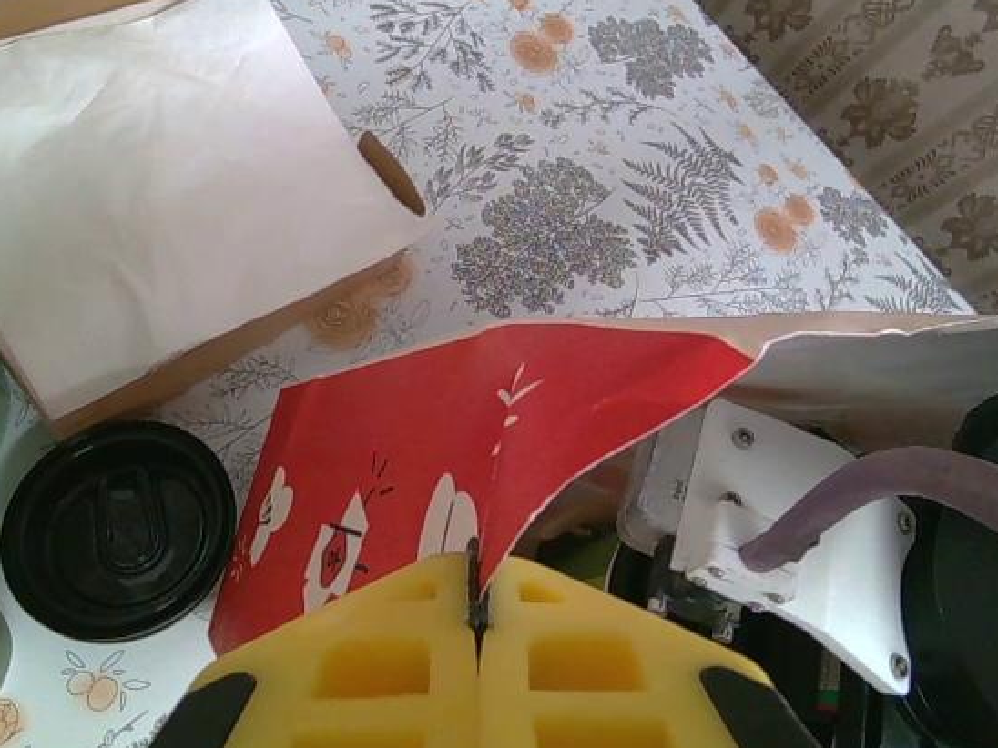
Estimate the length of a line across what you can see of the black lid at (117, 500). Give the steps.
Actual size ≈ 8.9 cm
Edge pixels: (117, 424), (117, 639)
Apparent size = 639 - 424 = 215 px
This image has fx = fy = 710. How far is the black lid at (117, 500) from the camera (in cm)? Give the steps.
Distance from the camera = focal length × actual size / apparent size = 710 × 8.9 / 215 = 29.4 cm
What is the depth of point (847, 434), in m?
0.214
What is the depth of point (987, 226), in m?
0.638
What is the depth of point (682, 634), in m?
0.070
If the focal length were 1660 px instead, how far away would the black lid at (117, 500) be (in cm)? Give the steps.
Distance from the camera = focal length × actual size / apparent size = 1660 × 8.9 / 215 = 68.7 cm
